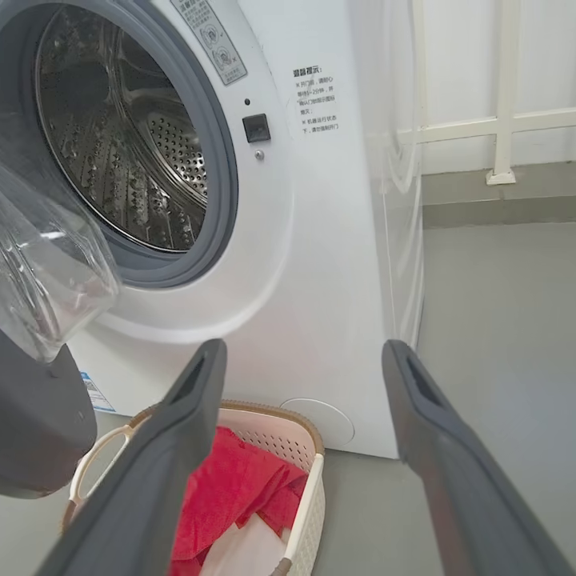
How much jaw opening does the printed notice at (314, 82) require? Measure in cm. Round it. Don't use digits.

Three centimetres

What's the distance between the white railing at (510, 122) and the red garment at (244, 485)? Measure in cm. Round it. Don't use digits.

Ninety-eight centimetres

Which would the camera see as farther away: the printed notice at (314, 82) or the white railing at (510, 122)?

The white railing

